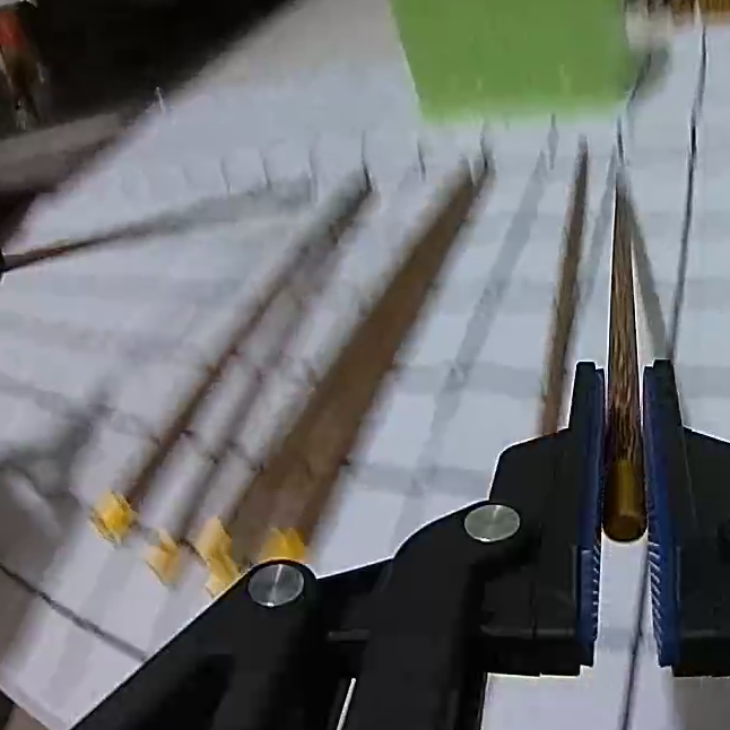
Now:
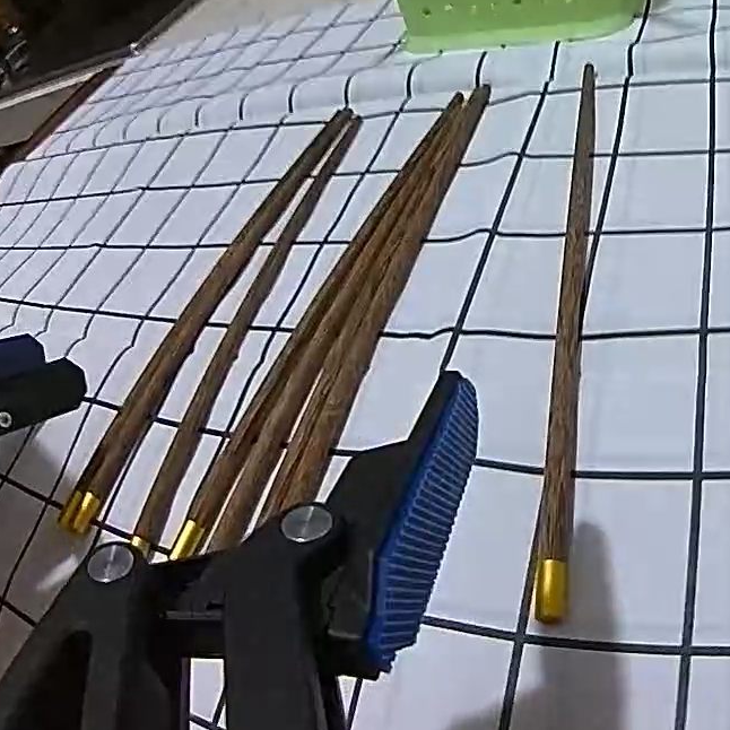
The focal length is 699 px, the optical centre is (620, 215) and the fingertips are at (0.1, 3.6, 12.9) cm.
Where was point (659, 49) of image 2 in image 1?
[646, 122]
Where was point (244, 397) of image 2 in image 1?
[265, 423]
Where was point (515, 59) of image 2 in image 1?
[515, 128]
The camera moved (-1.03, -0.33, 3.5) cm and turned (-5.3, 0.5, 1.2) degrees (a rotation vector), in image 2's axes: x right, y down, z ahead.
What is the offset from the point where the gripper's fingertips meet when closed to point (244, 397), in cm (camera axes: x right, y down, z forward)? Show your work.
Same point in image 1: (265, 423)
Lens distortion: too large to triangulate
Depth by eye ≈ 21.3 cm
Right of the camera ≈ -13.1 cm
Down from the camera ≈ 6.4 cm
From the fingertips = (right, down, depth) - fingertips = (-13.1, 6.4, 21.3) - (0.1, 3.6, 12.9) = (-13.2, 2.8, 8.4) cm
Would the fingertips close on that exact spot? no
